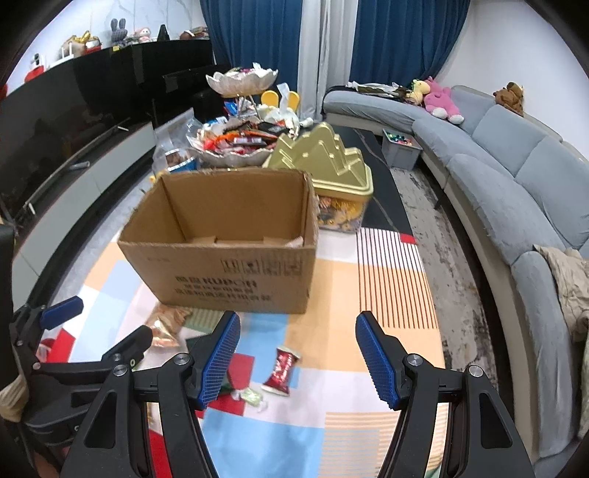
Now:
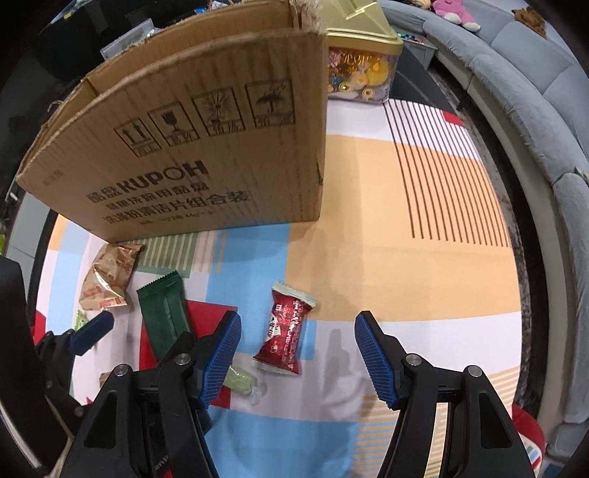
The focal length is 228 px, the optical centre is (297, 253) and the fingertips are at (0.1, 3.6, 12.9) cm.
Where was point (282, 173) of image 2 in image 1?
[290, 292]
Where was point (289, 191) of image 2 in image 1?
[291, 299]
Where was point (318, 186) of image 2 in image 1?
[306, 298]
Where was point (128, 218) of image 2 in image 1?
[193, 294]
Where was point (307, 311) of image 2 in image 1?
[295, 361]
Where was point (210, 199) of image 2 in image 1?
[250, 296]
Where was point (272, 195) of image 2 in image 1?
[283, 300]
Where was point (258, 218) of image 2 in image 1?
[272, 309]
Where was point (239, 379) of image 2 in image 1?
[253, 395]
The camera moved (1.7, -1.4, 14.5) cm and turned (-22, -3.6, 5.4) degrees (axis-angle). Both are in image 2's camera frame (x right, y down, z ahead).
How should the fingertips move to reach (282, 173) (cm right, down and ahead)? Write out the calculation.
In image 1: (290, 292)
Lens distortion: too large to triangulate
Estimated depth ≈ 12.1 cm
Right of the camera ≈ -0.9 cm
Down from the camera ≈ -4.4 cm
From the fingertips = (right, down, depth) − fingertips = (-0.9, -4.4, 12.1) − (0.1, 3.6, 12.9) = (-1.0, -8.0, -0.8) cm
Between the fingers? no
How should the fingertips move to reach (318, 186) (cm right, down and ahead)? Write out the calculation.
In image 1: (306, 298)
Lens distortion: too large to triangulate
Estimated depth ≈ 13.9 cm
Right of the camera = (x − centre x) × depth ÷ focal length = (318 − 297) × 13.9 ÷ 228 = 1.3 cm
Down from the camera = (y − centre y) × depth ÷ focal length = (186 − 253) × 13.9 ÷ 228 = -4.1 cm
From the fingertips = (right, down, depth) − fingertips = (1.3, -4.1, 13.9) − (0.1, 3.6, 12.9) = (1.2, -7.7, 1.0) cm
Between the fingers? no
